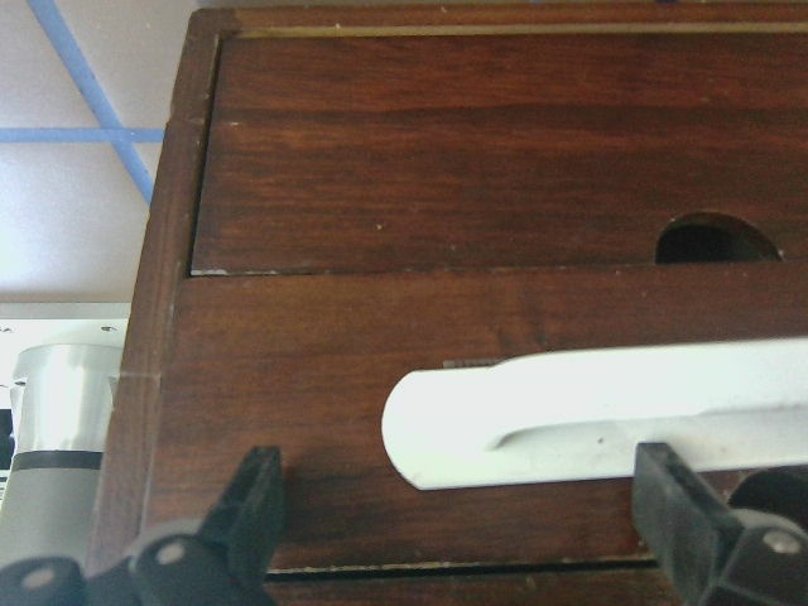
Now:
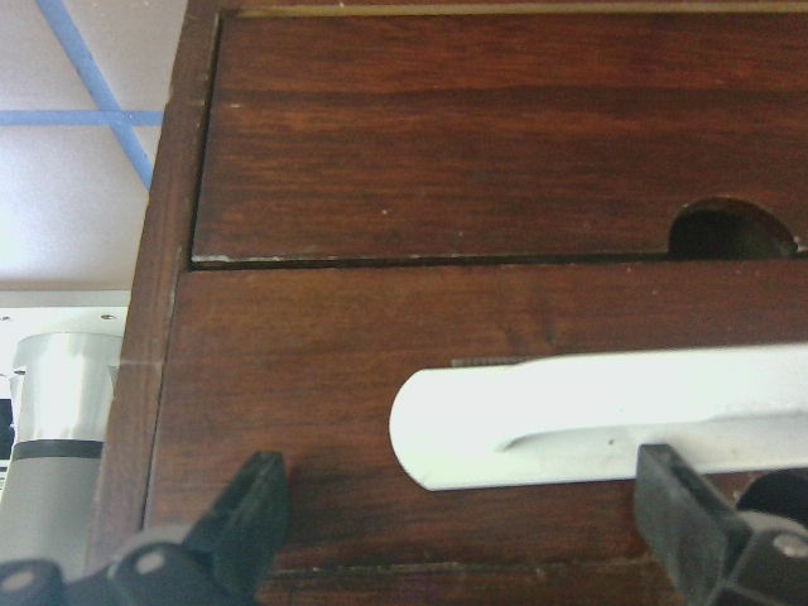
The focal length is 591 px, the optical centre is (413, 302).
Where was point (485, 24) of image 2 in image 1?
[477, 44]
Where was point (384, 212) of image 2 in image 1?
[378, 227]
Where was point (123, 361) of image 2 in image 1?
[122, 373]
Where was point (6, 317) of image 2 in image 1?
[7, 329]
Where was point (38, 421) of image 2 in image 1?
[38, 431]
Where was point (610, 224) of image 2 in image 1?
[598, 238]
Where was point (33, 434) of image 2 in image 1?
[33, 445]
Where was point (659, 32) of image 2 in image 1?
[647, 51]
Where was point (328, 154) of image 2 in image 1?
[324, 171]
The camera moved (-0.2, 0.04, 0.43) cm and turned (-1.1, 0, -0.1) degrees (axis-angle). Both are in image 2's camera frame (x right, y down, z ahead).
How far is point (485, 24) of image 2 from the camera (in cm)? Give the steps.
In image 1: (477, 44)
Lens distortion: small
Corrected for the turn = (477, 44) rotated by (1.1, 0, 0.1) degrees = (478, 30)
Parallax in x = 478 − 485 = -7 px, too small to triangulate
Depth by eye ≈ 20.8 cm
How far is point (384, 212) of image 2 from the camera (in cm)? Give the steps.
In image 1: (378, 227)
Lens distortion: small
Corrected for the turn = (378, 227) rotated by (1.1, 0, 0.1) degrees = (378, 215)
Parallax in x = 378 − 384 = -6 px, too small to triangulate
Depth by eye ≈ 17.9 cm
